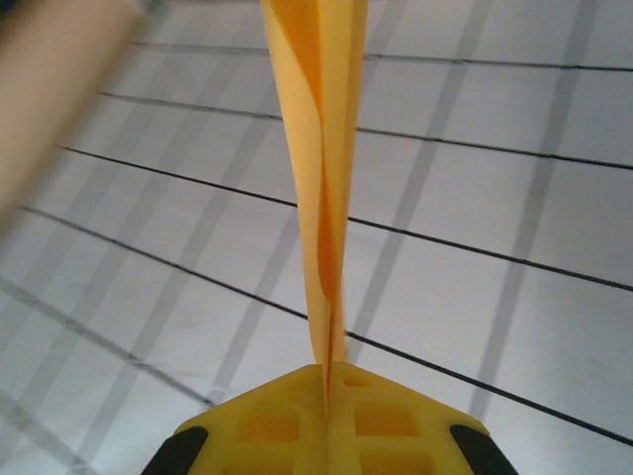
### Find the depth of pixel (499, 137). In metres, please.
~0.353 metres.

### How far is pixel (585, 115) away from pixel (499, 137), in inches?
~2.7 inches.

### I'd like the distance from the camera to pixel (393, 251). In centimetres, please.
~34.2 centimetres.

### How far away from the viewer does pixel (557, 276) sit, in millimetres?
~291 millimetres.

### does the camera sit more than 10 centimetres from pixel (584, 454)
Yes.

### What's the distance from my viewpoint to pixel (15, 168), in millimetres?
~581 millimetres.

